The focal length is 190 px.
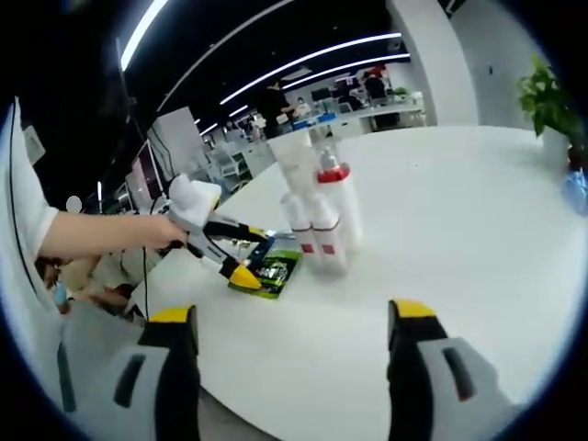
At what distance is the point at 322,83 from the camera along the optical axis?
13.555ft

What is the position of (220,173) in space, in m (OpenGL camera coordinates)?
(-1.401, 0.910, -3.527)

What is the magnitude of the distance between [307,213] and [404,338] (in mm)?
170

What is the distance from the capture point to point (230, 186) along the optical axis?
3599mm

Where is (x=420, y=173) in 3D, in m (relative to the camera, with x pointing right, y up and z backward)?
(0.316, 0.115, -0.390)

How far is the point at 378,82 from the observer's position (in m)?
2.838

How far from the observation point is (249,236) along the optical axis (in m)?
0.348

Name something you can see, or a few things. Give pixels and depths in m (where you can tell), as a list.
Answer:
- potted plant (547, 97)
- sachet (274, 273): 0.298 m

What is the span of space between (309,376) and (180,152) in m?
4.830

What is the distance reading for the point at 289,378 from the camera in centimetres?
14.9

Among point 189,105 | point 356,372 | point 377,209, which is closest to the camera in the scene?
point 356,372

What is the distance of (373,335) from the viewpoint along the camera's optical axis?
16.0cm

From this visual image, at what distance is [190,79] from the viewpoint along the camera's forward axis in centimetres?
281.1

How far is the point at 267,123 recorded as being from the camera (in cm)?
223.7

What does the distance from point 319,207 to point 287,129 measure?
234.1cm

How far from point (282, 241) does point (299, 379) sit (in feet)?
0.834

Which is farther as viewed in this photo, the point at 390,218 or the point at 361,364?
the point at 390,218
